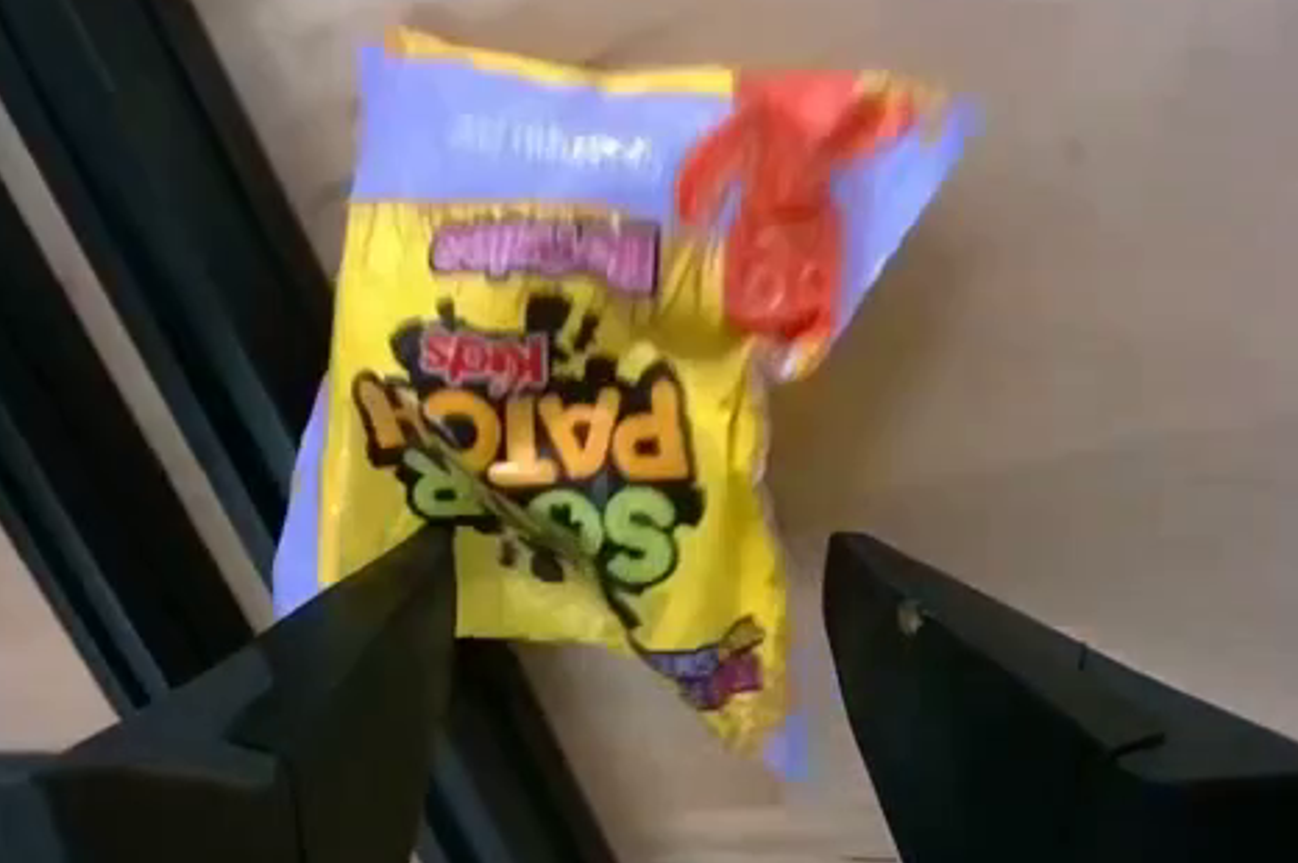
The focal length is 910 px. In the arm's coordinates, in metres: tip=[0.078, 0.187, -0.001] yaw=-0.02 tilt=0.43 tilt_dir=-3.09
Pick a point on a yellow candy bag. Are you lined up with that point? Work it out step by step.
Yellow candy bag: at (803, 165)
Going straight down, the gripper lands at: (651, 579)
Offset right in the image ≈ 0.015 m
Offset up in the image ≈ 0.049 m
Image right, in the arm's axes = (cos(yaw), sin(yaw)) = (cos(-0.02), sin(-0.02)) = (1.000, -0.020)
Image up, in the arm's axes = (-sin(yaw), cos(yaw)) = (0.020, 1.000)
Move = offset right × image right + offset up × image up = 0.015 × (1.000, -0.020) + 0.049 × (0.020, 1.000) = (0.016, 0.049) m
New position = tip + move = (0.078, 0.187) + (0.016, 0.049) = (0.094, 0.236) m
Distance to move = √(0.016² + 0.049²) = 0.052 m
Lined up (within 0.02 m)? 0.052 ≥ 0.02, so no
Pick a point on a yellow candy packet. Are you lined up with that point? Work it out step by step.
Yellow candy packet: at (591, 416)
Going straight down, the gripper lands at: (651, 579)
Offset right in the image ≈ -0.002 m
Offset up in the image ≈ 0.026 m
Image right, in the arm's axes = (cos(yaw), sin(yaw)) = (cos(-0.02), sin(-0.02)) = (1.000, -0.020)
Image up, in the arm's axes = (-sin(yaw), cos(yaw)) = (0.020, 1.000)
Move = offset right × image right + offset up × image up = -0.002 × (1.000, -0.020) + 0.026 × (0.020, 1.000) = (-0.001, 0.026) m
New position = tip + move = (0.078, 0.187) + (-0.001, 0.026) = (0.077, 0.213) m
Distance to move = √((-0.001)² + 0.026²) = 0.026 m
Lined up (within 0.02 m)? 0.026 ≥ 0.02, so no
